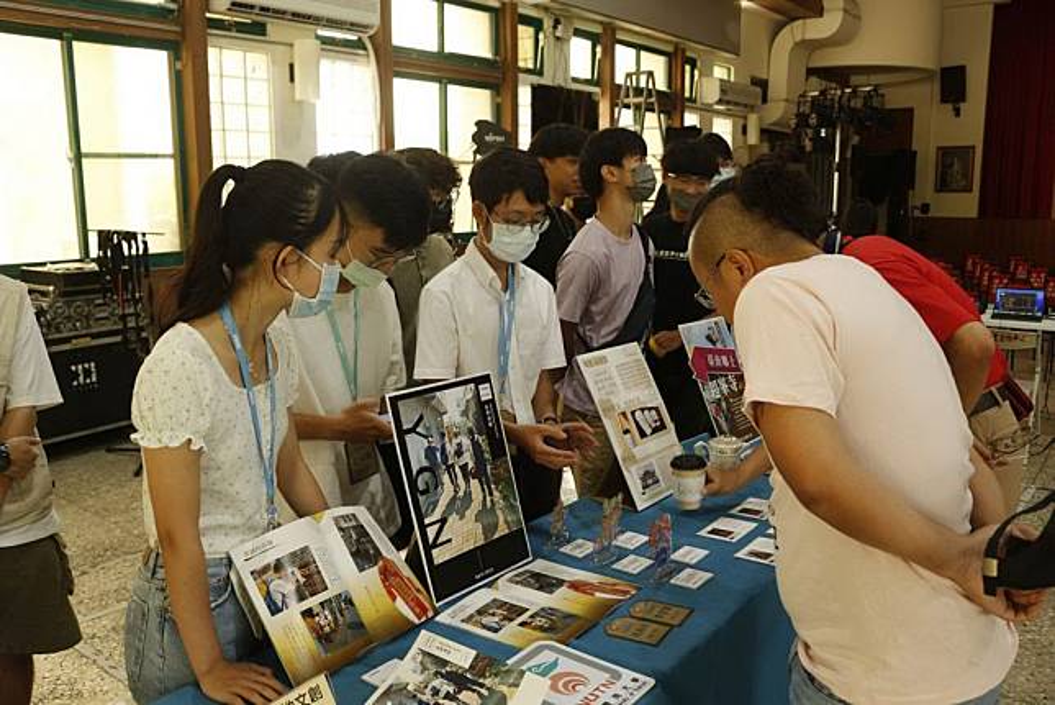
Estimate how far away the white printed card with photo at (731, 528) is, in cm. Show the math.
Edges: (697, 533), (757, 524)
True size ≈ 13.5 cm
Apparent size = √((757 - 697)² + (533 - 524)²) = 61 px
Focal length ≈ 890 px
Distance = focal length × true size / apparent size = 890 × 13.5 / 61 = 197.0 cm
